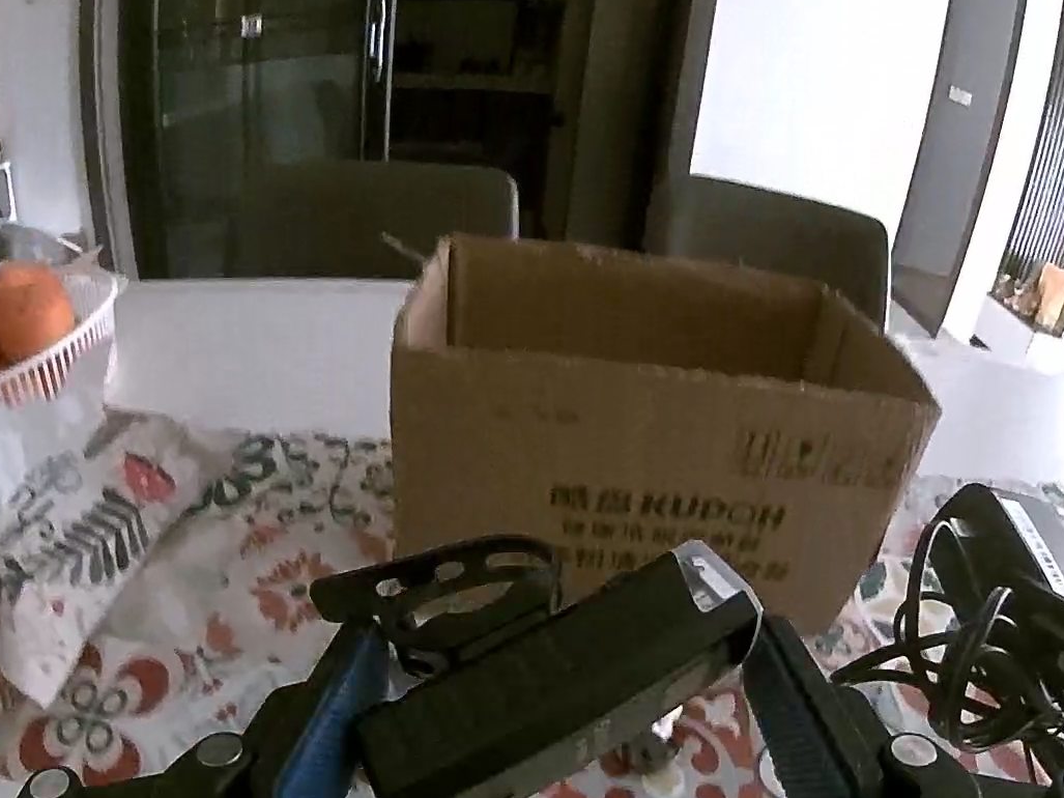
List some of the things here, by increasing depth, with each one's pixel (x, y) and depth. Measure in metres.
1. brown cardboard box: [613, 409], 0.237 m
2. dark gray chair: [317, 218], 0.678 m
3. dark gray chair: [846, 250], 0.829 m

